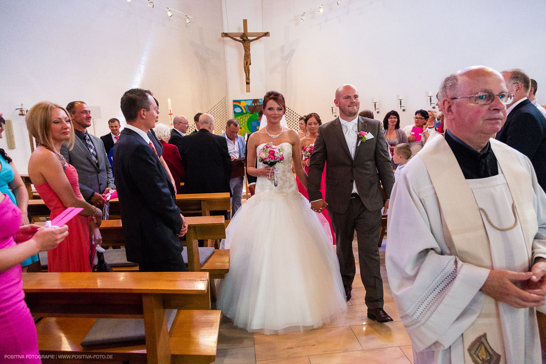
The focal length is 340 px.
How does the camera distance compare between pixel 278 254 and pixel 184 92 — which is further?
pixel 184 92

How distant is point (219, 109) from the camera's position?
11188 mm

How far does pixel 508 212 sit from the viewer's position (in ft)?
4.35

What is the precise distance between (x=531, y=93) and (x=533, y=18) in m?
4.65

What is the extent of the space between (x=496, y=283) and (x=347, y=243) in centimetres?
178

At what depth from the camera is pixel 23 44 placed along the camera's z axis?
204 inches

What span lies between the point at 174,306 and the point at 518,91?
9.53ft

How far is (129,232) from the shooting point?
208 centimetres

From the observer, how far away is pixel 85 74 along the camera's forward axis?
633 cm

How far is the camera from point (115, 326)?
1.77 metres

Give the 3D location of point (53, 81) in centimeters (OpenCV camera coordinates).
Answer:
(-364, -167, 568)

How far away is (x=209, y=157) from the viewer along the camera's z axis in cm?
426

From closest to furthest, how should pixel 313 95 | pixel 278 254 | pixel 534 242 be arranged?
pixel 534 242 → pixel 278 254 → pixel 313 95

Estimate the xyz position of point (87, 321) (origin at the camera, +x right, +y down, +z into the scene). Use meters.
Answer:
(-1.11, 0.84, 2.04)

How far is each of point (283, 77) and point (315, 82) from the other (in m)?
1.28

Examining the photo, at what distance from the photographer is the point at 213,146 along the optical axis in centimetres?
426

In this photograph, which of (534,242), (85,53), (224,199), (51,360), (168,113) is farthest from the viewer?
(168,113)

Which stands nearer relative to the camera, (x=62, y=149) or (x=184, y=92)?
(x=62, y=149)

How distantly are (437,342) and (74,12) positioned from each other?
7335 mm

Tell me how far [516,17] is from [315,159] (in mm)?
6377

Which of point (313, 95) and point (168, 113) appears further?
point (313, 95)

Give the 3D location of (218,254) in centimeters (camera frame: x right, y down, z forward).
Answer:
(-49, 65, 308)

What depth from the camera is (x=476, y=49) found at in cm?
714
